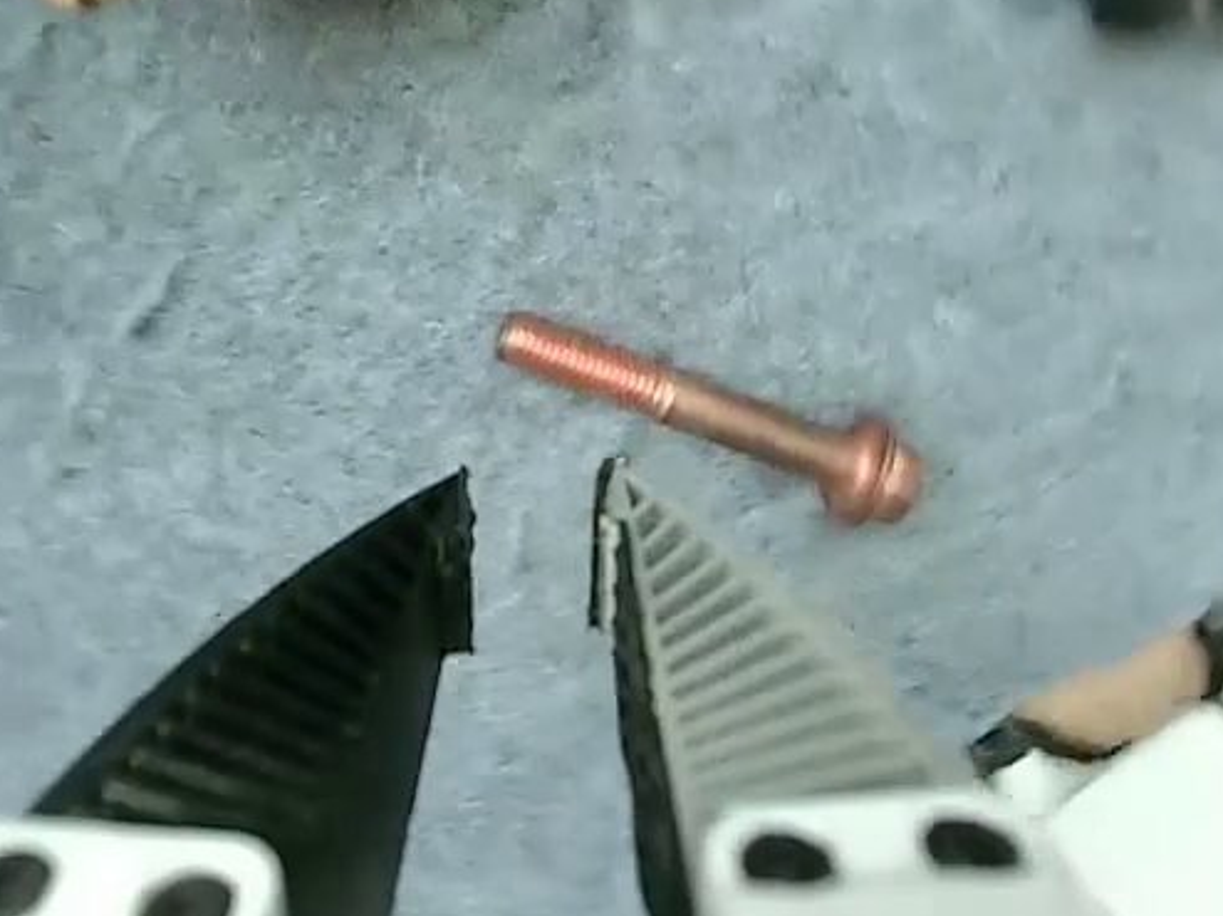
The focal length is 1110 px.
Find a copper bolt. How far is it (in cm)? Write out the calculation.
Location: (865, 474)
Opposite edges: (525, 312), (915, 495)
Apparent size = √((915 - 525)² + (495 - 312)²) = 431 px
Real size ≈ 7.6 cm
Distance = focal length · real size / apparent size = 1110 · 7.6 / 431 = 19.6 cm
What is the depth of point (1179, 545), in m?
0.213
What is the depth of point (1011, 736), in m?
0.231
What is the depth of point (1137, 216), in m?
0.182
